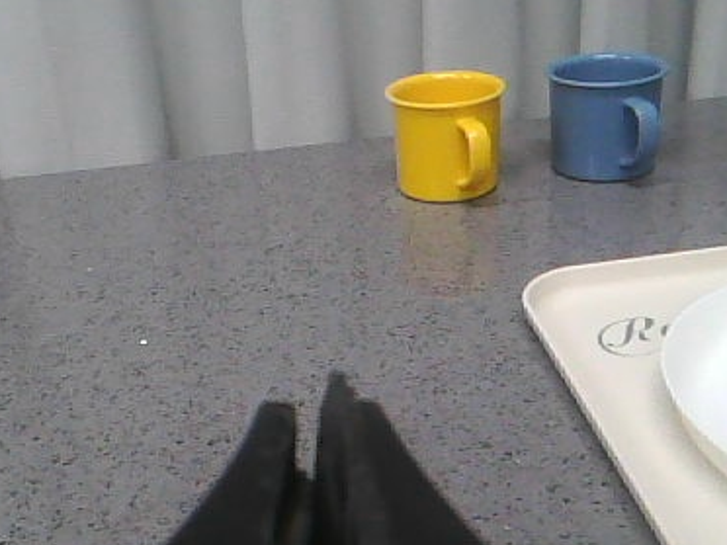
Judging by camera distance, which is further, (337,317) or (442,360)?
(337,317)

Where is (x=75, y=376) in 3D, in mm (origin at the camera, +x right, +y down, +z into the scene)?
(-138, 49, 454)

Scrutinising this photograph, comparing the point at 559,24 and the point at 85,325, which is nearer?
the point at 85,325

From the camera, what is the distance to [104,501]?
1.213 ft

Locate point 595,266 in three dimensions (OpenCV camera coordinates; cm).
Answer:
(11.7, -0.3, 49.3)

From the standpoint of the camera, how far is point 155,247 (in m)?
0.587

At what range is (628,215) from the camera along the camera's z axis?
579 mm

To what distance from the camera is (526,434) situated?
0.390 meters

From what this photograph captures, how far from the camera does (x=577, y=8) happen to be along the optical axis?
737mm

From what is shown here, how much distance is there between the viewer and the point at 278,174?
2.253 ft

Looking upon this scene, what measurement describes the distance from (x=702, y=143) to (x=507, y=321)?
288mm

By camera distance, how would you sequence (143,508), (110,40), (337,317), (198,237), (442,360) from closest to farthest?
(143,508)
(442,360)
(337,317)
(198,237)
(110,40)

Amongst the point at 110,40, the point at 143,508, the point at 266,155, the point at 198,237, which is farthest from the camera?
the point at 266,155

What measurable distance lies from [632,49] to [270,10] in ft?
0.919

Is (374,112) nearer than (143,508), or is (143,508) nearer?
(143,508)

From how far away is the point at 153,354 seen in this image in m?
0.468

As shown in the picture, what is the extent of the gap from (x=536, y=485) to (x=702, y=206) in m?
0.287

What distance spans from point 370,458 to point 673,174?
0.575m

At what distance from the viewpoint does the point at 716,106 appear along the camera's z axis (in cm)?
75.2

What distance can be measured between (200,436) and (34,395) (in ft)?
0.307

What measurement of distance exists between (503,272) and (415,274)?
47mm

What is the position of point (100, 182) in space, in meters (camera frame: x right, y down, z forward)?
(-0.195, -0.067, 0.702)

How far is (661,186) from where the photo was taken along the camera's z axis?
0.616 m
